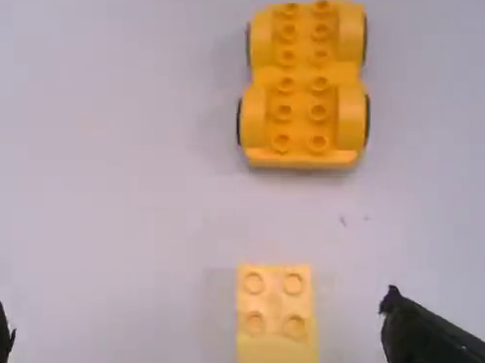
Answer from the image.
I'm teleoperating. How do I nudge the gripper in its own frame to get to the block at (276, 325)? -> 1.3 inches right / 2.0 inches down / 1.8 inches forward
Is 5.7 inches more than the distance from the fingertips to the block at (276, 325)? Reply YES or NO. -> YES
